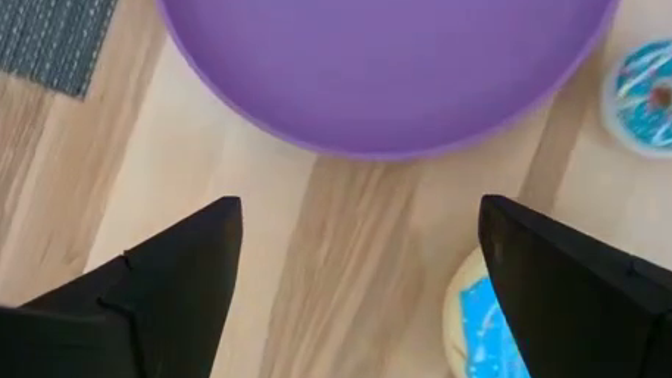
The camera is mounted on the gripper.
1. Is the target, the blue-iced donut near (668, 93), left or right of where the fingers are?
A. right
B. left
A
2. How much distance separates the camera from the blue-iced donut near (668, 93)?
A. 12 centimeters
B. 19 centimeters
B
